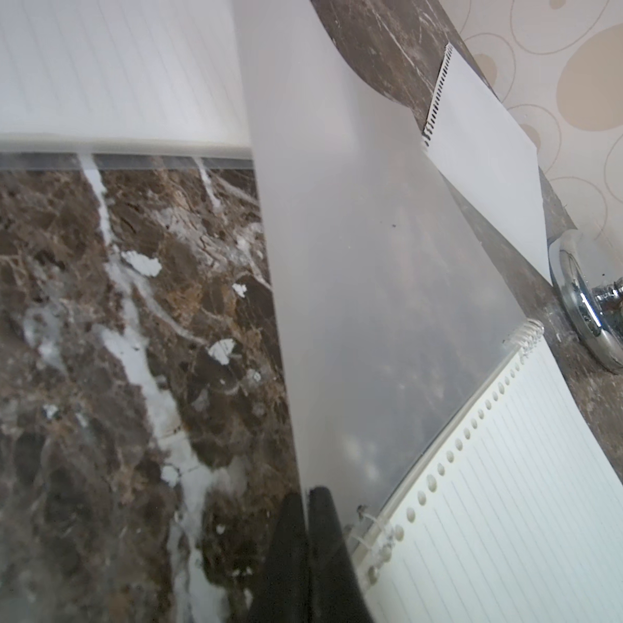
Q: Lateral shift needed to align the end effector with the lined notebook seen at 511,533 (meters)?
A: 0.09 m to the right
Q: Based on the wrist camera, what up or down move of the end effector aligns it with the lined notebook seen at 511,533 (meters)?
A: 0.07 m down
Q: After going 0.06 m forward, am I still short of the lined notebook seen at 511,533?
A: no
